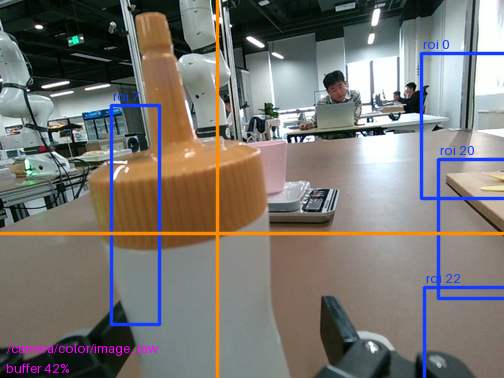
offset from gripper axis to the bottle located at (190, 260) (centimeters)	0.7 to the left, then 5.0 up
